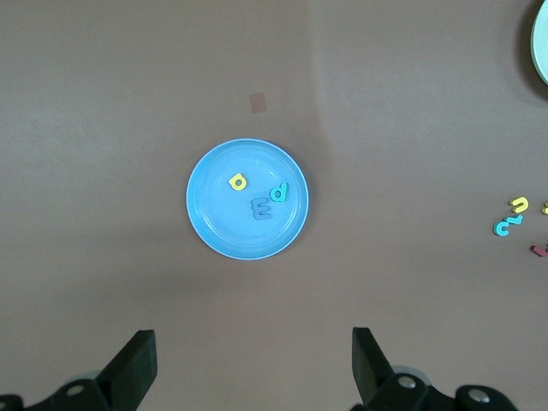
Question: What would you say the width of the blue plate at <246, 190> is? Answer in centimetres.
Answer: 19.6 centimeters

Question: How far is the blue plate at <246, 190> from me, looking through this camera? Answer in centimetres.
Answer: 55.4 centimeters

